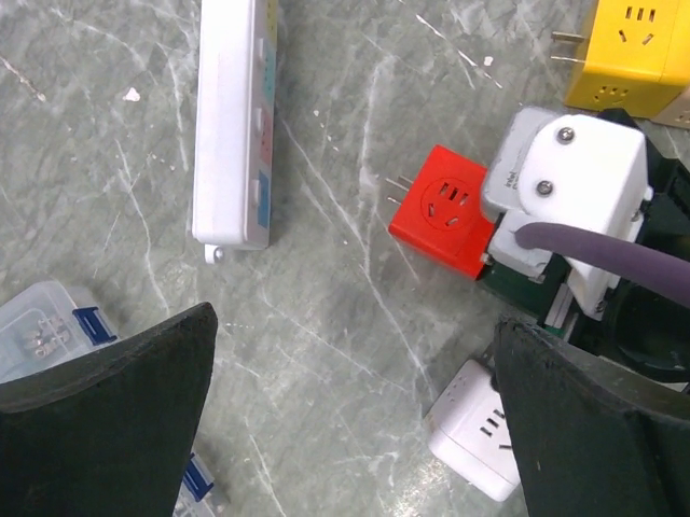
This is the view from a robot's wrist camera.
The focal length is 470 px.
dist the surface at [315, 74] to the surface at [55, 176]? Answer in meters. Roughly is fine. 0.20m
is the surface at [11, 477] behind the surface at [315, 74] depth-wise
Yes or no? No
How far into the scene is the surface at [179, 325], counting from the camera? Answer in meters. Roughly is fine. 0.12m
Along the viewing direction, how far away is the surface at [390, 140]? Answer in meters. Roughly is fine. 0.33m
Can you tell how far the surface at [368, 374] is from the camera? Answer in meters. Roughly is fine. 0.33m
Give me the range from the camera to the surface at [94, 223]. Answer in meters. Roughly is fine. 0.35m
Give the depth of the surface at [55, 176] relative to the camera. Answer in meters. Roughly is fine. 0.35m
